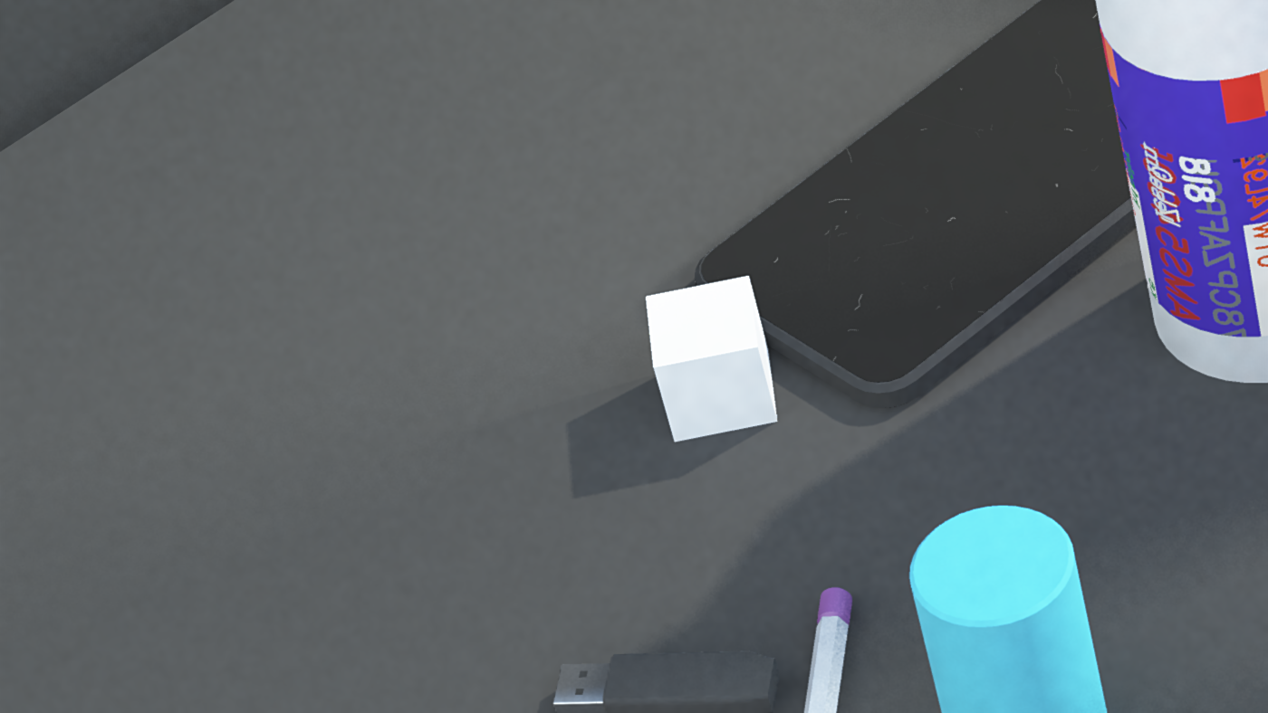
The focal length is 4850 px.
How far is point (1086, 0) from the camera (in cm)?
122.5
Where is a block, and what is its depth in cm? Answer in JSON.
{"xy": [711, 358], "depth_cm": 113.5}
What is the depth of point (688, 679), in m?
1.08
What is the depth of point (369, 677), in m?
1.12
